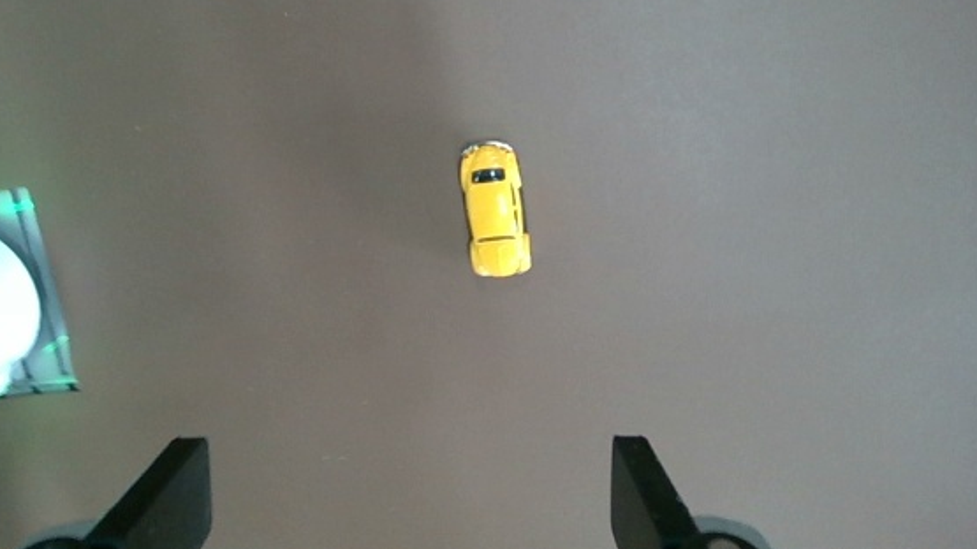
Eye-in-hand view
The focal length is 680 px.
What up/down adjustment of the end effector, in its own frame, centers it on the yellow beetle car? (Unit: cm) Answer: Around 4.7 cm up, I think.
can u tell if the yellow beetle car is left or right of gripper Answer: Confirmed: right.
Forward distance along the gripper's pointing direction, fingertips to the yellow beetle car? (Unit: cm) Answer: 36.1 cm or so.
